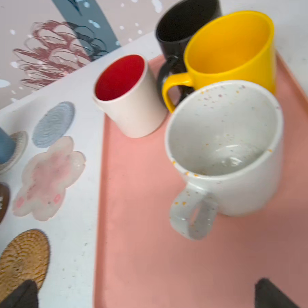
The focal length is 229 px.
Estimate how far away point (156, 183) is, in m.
0.296
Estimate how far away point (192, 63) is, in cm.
24.2
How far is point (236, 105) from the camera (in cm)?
21.0
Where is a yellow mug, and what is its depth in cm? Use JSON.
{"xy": [231, 51], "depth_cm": 25.9}
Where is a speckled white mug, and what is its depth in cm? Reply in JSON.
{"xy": [227, 156], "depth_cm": 26.0}
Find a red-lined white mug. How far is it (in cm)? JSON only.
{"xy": [131, 100], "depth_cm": 28.5}
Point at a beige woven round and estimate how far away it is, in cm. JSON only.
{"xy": [18, 146], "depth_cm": 49.8}
